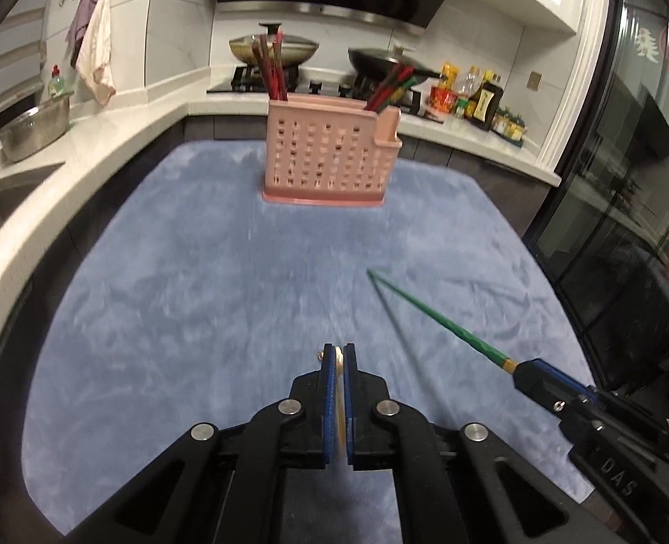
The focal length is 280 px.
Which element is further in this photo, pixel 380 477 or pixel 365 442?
pixel 380 477

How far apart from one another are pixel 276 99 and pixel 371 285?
10.68 inches

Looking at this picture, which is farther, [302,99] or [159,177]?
[159,177]

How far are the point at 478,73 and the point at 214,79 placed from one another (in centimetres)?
117.1

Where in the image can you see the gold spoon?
(338, 369)

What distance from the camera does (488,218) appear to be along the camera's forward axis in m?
0.483

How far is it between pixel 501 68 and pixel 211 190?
1.503 meters

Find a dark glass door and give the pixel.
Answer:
(638,208)

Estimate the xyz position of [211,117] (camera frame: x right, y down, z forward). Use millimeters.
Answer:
(-341, -427, 649)

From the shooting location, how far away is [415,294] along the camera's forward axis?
1.025ft

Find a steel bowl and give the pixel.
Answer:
(33, 128)

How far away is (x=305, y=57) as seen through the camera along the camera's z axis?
2.502 ft

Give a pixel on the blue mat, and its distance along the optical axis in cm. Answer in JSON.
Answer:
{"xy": [177, 278], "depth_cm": 27.1}

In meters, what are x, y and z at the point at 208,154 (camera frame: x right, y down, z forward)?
(-0.243, -0.228, 0.476)

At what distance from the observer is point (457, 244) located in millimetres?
399

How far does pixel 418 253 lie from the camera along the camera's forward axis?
0.365 meters

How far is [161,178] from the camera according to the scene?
396mm

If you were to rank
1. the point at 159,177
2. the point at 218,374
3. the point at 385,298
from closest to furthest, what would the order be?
the point at 218,374 → the point at 385,298 → the point at 159,177

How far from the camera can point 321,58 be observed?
0.994 metres

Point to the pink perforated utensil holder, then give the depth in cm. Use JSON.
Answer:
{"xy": [331, 160], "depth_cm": 35.5}

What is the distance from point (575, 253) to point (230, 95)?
4.378 ft

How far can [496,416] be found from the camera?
0.712ft
